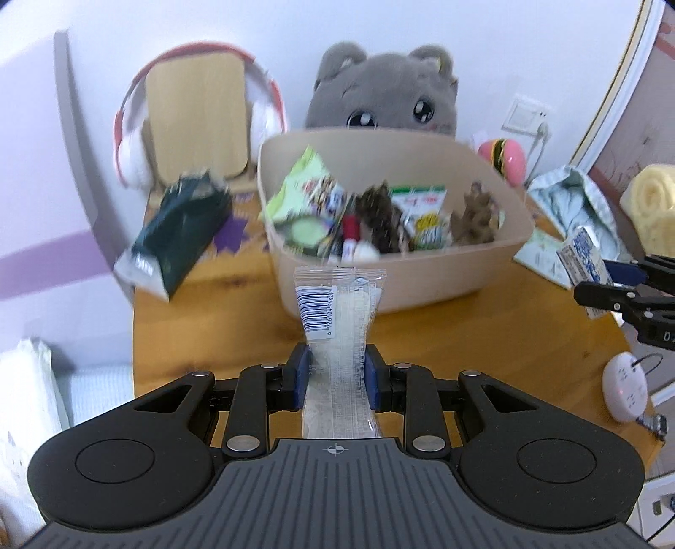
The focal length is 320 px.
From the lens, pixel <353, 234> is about 343 mm away.
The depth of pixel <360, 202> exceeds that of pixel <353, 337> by 200 mm.
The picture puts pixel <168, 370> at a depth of 279 mm.
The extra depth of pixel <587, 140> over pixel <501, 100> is 149 mm.
